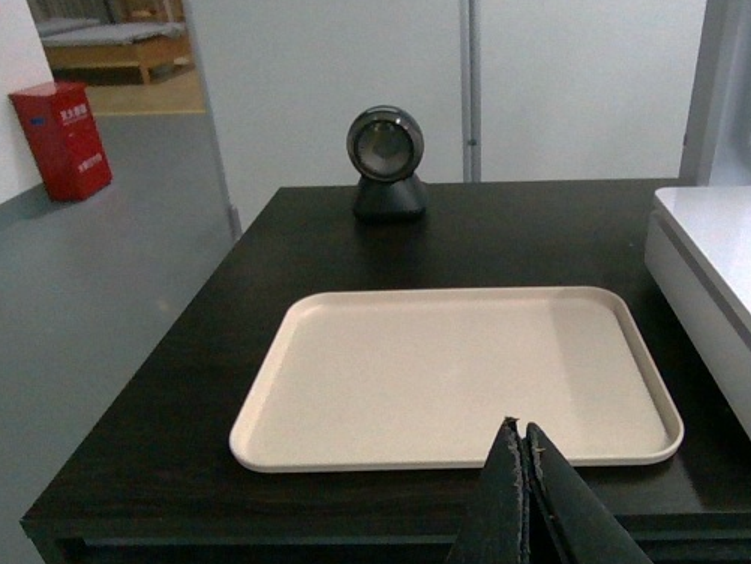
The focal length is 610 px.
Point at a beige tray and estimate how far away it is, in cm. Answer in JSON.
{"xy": [378, 380], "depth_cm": 47.8}
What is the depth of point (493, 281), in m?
0.612
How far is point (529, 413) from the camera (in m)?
0.434
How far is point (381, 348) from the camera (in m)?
0.514
